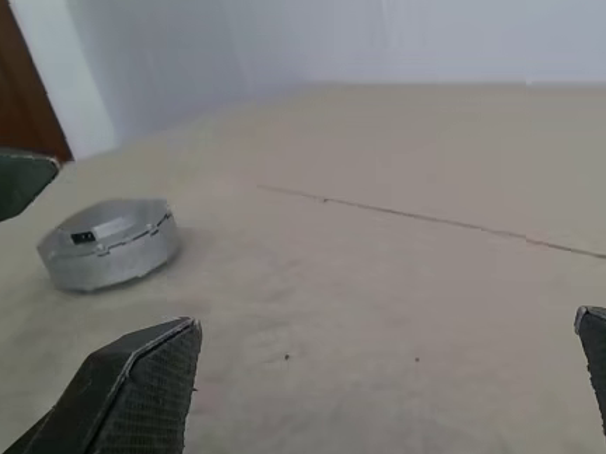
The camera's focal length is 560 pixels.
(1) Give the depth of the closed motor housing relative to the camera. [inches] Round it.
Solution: 14
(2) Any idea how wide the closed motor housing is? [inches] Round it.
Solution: 3
